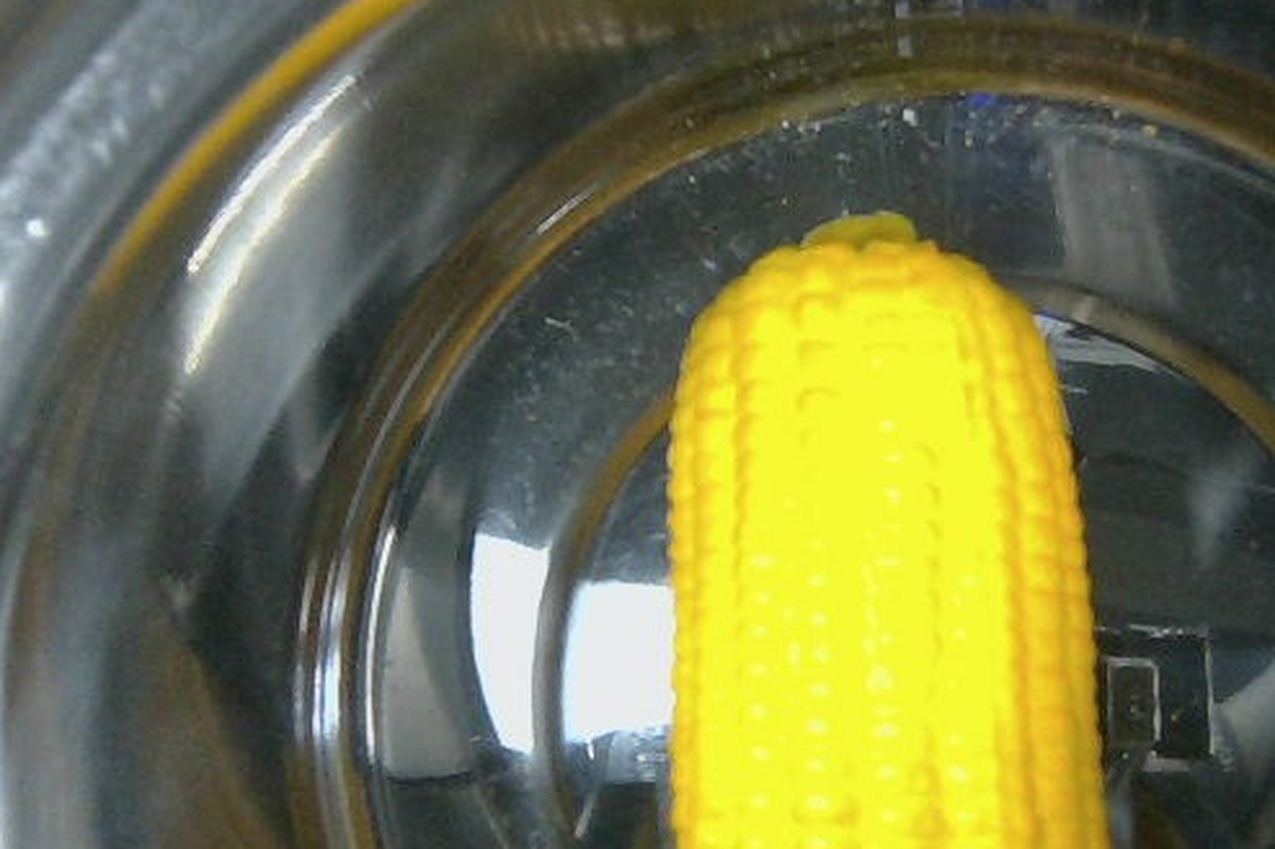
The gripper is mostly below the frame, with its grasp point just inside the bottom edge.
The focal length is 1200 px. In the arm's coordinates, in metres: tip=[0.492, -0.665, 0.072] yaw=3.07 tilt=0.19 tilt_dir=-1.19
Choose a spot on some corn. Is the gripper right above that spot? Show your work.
Corn: pixel (894, 837)
Spot straight below the gripper: (894, 835)
Error right in the picture ≈ 0.001 m
Error up in the picture ≈ 0.008 m
Picture right, in the arm's axes = (cos(yaw), sin(yaw)) = (cos(3.07), sin(3.07)) = (-0.997, 0.072)
Picture up, in the arm's axes = (-sin(yaw), cos(yaw)) = (-0.072, -0.997)
Move = error right × picture right + error up × picture up = 0.001 × (-0.997, 0.072) + 0.008 × (-0.072, -0.997) = (-0.002, -0.008) m
Target = tip + move = (0.492, -0.665) + (-0.002, -0.008) = (0.490, -0.673) m
Length of the move = √((-0.002)² + (-0.008)²) = 0.008 m
Lined up (within 0.02 m)? 0.008 < 0.02, so yes
